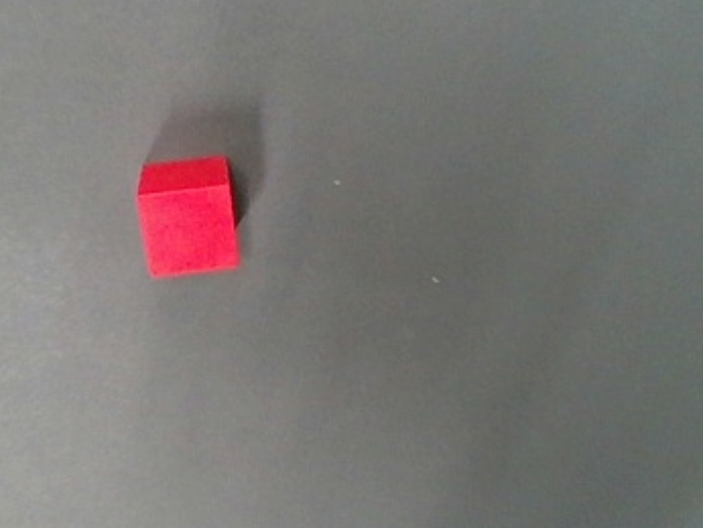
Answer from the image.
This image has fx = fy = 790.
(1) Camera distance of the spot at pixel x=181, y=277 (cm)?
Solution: 35cm
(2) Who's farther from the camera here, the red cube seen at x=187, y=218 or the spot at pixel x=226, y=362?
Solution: The spot at pixel x=226, y=362
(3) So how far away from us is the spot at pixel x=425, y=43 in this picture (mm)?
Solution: 323mm
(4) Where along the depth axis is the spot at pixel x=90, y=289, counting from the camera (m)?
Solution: 0.34m
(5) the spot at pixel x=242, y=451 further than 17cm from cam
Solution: Yes
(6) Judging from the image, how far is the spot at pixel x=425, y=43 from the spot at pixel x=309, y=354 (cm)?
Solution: 15cm
